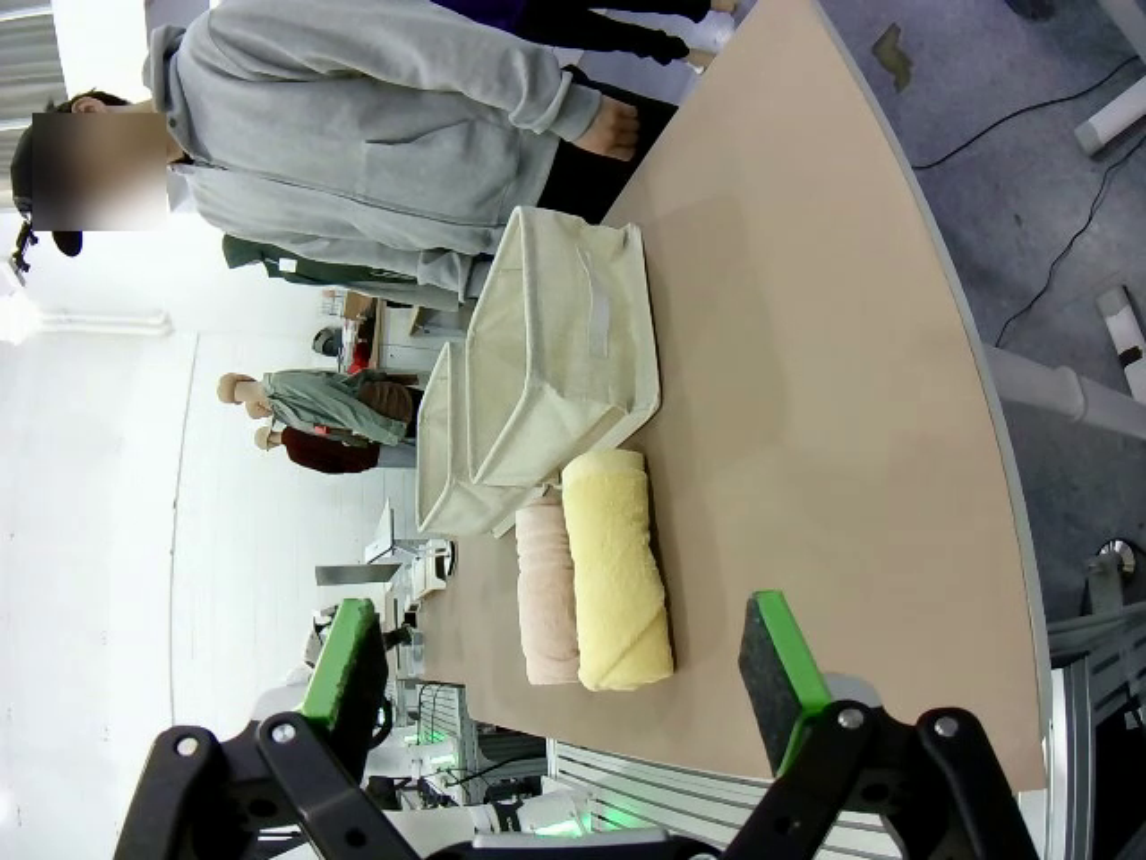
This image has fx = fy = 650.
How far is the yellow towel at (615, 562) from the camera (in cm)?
57.3
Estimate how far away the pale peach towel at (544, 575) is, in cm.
73.5
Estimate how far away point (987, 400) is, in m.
0.283
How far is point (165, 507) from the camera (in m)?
4.373
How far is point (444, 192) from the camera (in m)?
0.838
